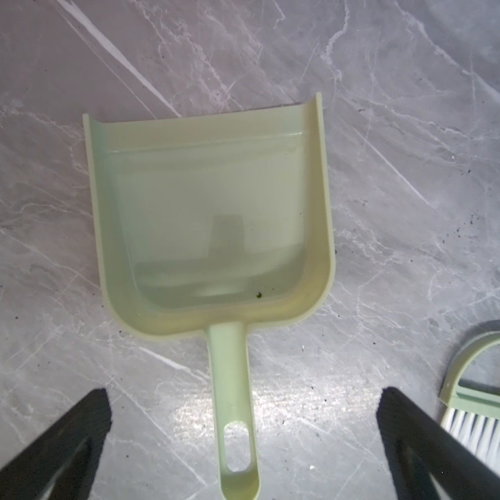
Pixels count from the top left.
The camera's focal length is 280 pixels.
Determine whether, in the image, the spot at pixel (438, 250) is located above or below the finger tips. The spot at pixel (438, 250) appears above the finger tips in the image.
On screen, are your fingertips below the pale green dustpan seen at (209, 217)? Yes.
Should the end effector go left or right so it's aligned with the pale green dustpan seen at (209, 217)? Left, judging by the image.
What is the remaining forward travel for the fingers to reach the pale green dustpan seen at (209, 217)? About 0.094 m.
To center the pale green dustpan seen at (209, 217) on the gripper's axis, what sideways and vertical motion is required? Shift 0.019 m to the left and 0.027 m up.
